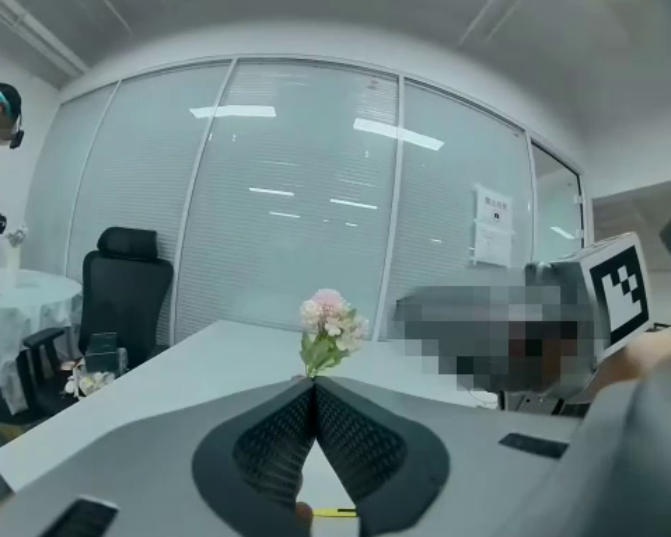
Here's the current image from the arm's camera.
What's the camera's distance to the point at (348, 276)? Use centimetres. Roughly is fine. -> 107 centimetres
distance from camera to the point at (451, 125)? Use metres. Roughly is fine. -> 1.14 metres
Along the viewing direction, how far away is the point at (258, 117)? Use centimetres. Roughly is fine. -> 101 centimetres
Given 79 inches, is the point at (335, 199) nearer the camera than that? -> yes
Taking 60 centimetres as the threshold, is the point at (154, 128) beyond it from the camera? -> yes
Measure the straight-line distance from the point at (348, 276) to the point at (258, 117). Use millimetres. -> 1039 millimetres
